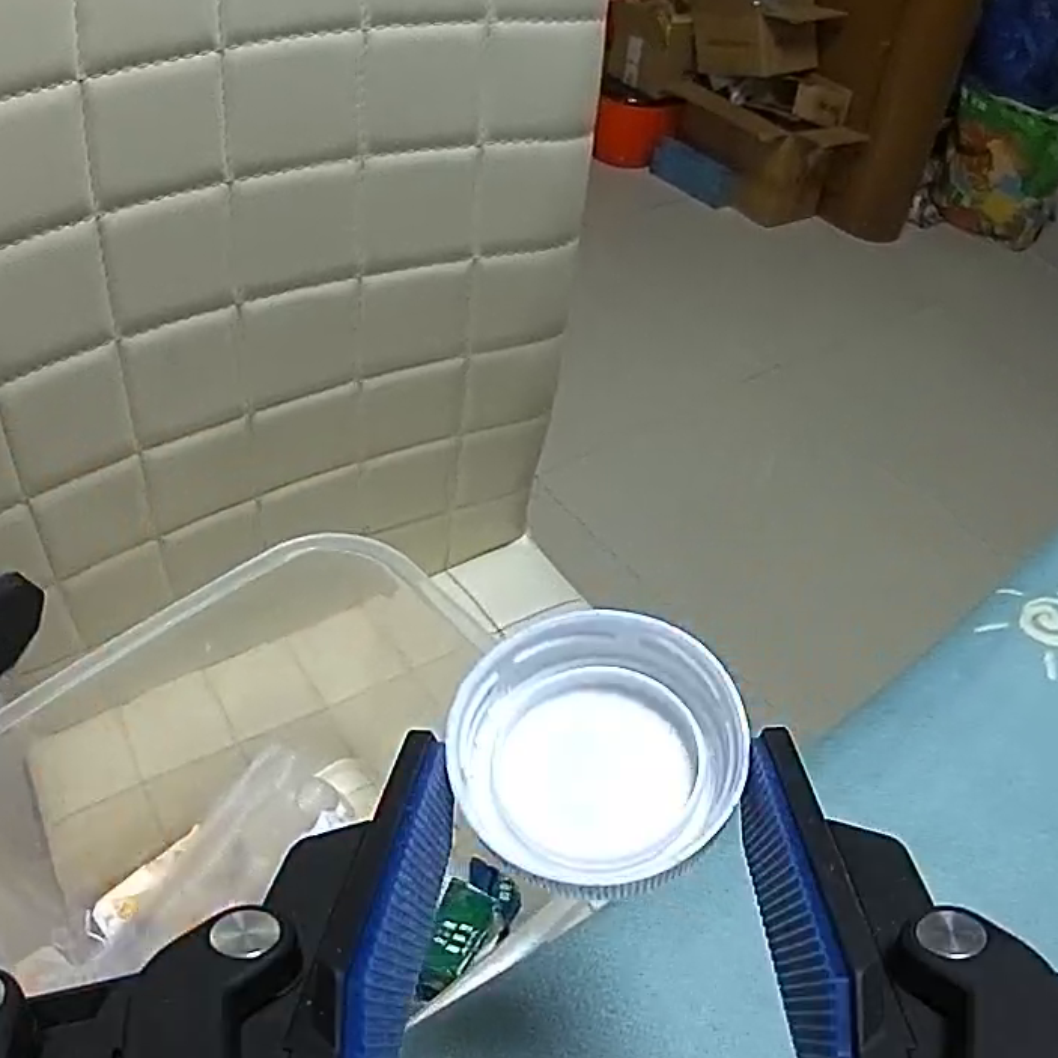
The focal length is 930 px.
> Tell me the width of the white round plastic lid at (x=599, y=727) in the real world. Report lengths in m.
0.041 m
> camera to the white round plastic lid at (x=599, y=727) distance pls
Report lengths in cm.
13.3 cm
